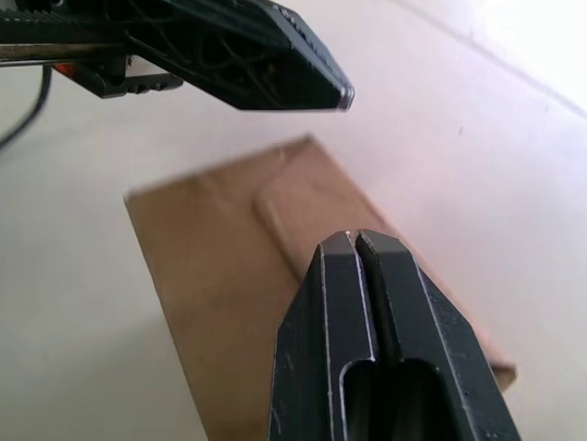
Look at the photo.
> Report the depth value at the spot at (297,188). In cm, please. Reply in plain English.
I'd say 12.5 cm.
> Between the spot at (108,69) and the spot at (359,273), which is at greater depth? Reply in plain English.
The spot at (108,69) is deeper.
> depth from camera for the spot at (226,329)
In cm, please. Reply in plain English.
10.2 cm from the camera.
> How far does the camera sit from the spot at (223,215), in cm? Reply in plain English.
That's 12.4 cm.
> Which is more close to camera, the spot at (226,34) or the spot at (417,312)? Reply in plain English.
The closer one is the spot at (417,312).
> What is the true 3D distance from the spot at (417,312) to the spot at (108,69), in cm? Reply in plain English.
I get 10.7 cm.
